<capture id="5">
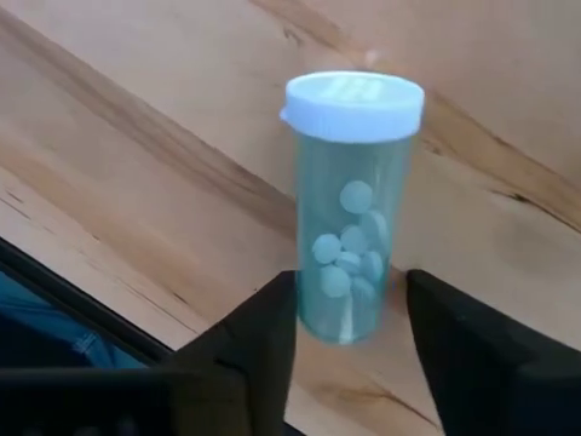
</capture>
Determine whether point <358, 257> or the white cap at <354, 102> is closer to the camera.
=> The white cap at <354, 102>
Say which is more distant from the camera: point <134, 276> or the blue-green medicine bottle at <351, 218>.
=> Point <134, 276>
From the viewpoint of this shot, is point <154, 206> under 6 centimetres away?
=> No
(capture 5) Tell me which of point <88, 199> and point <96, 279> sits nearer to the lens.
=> Point <88, 199>
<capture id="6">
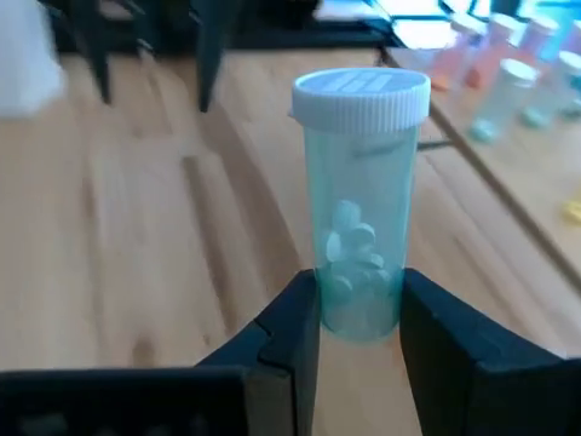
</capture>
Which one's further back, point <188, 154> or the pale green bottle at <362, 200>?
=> Point <188, 154>
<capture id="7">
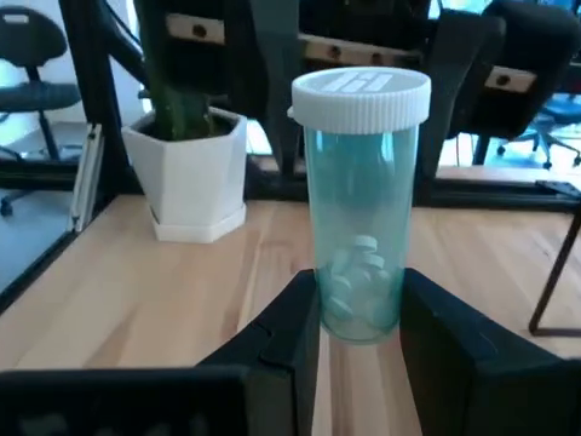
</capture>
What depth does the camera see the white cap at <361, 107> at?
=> 7.2 centimetres
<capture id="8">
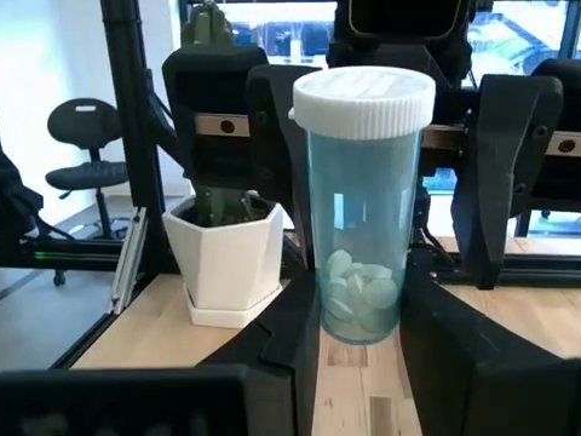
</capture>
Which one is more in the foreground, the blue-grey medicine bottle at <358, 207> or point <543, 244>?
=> The blue-grey medicine bottle at <358, 207>
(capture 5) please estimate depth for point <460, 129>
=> 8.2 centimetres
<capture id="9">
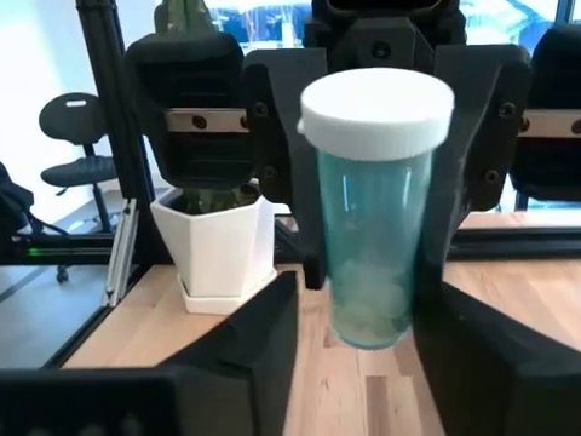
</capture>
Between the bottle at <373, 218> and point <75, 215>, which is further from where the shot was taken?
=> Point <75, 215>
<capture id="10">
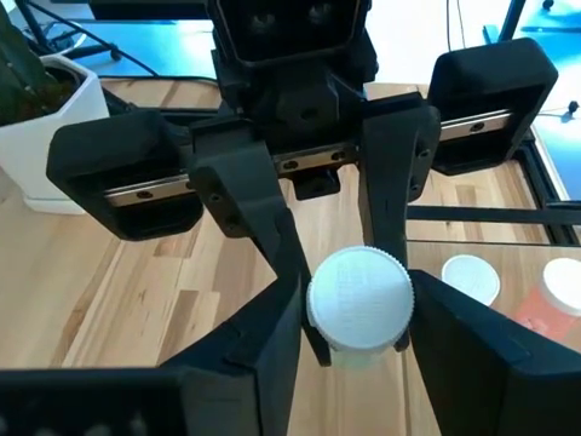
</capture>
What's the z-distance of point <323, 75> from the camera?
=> 14.8 centimetres
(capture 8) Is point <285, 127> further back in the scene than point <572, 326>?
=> No
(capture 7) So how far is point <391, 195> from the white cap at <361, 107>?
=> 2.1 centimetres
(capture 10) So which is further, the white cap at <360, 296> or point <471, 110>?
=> Point <471, 110>
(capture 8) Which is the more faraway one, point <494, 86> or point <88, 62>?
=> Point <88, 62>
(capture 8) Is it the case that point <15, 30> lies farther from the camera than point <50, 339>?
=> Yes
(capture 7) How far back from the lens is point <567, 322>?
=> 38.7 centimetres
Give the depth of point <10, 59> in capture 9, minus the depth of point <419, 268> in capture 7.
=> 220.5 centimetres
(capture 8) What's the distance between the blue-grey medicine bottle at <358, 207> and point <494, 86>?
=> 9.9 centimetres
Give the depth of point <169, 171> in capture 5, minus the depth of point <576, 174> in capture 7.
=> -280.7 centimetres
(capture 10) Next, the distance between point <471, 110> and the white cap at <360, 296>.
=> 10.4 centimetres
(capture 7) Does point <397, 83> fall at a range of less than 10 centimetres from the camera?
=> Yes
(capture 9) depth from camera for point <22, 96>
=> 276.1 centimetres
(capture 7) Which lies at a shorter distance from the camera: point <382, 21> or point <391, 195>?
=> Point <391, 195>
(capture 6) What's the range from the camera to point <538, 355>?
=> 5.8 centimetres
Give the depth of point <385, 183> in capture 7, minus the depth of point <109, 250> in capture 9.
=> -56.2 centimetres
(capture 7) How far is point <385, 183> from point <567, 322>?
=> 42.6 centimetres
